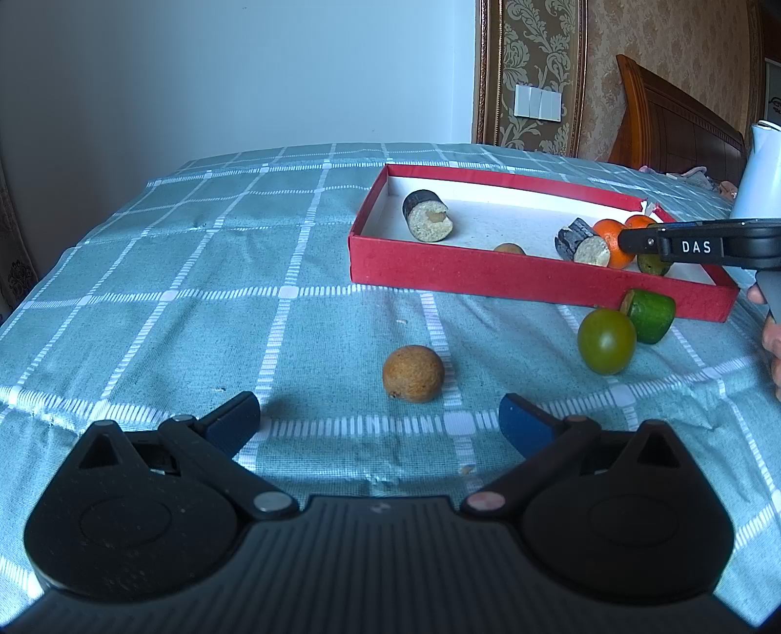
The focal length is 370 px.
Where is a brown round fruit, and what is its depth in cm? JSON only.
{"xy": [414, 373], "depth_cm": 15.1}
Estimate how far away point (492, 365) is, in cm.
18.0
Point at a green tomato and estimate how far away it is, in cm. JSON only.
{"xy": [606, 340], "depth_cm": 15.9}
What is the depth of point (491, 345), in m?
0.193
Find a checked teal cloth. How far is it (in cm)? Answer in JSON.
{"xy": [195, 303], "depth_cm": 22.2}
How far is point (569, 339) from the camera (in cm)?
19.6
